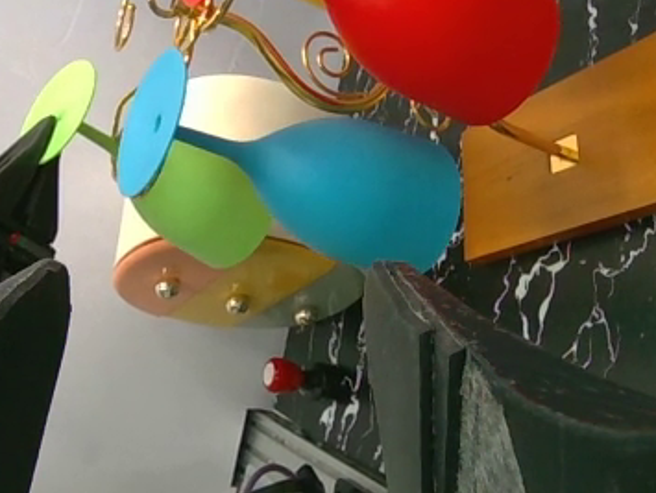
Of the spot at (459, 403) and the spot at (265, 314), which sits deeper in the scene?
spot at (265, 314)
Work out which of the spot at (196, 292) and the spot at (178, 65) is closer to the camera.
spot at (178, 65)
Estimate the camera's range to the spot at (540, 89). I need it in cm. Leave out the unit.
60.3
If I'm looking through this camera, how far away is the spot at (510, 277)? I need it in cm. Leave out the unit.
59.5
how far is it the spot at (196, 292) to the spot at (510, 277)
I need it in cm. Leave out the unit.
28.0
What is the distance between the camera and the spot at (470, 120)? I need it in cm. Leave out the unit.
38.1
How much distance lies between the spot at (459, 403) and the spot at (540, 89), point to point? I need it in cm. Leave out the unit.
55.5
